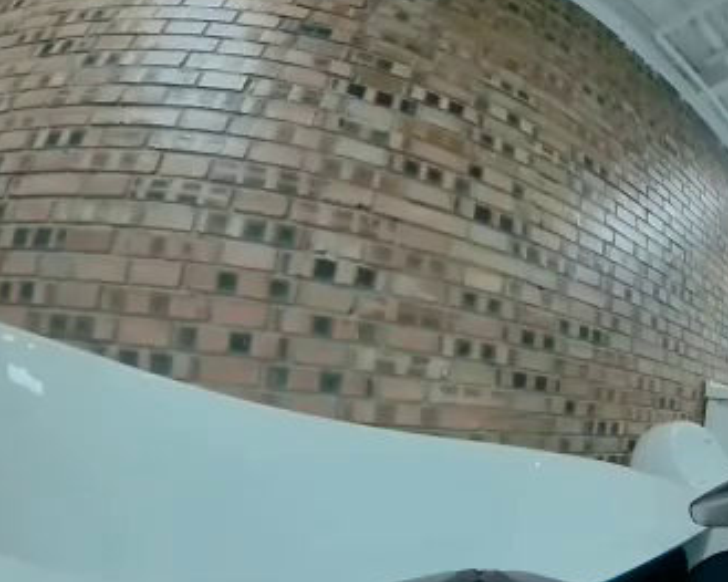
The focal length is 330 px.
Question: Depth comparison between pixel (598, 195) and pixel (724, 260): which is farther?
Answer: The more distant is pixel (724, 260).

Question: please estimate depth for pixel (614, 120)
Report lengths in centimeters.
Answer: Its depth is about 111.5 cm.

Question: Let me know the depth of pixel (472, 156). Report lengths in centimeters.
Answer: Somewhere near 90.5 cm.

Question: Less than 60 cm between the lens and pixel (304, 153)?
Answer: No.

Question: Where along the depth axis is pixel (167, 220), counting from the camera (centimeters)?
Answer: Approximately 73.3 cm.

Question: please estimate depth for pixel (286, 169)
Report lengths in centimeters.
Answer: About 79.9 cm.

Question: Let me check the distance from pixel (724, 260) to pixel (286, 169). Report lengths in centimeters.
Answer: It comes to 207.6 cm.

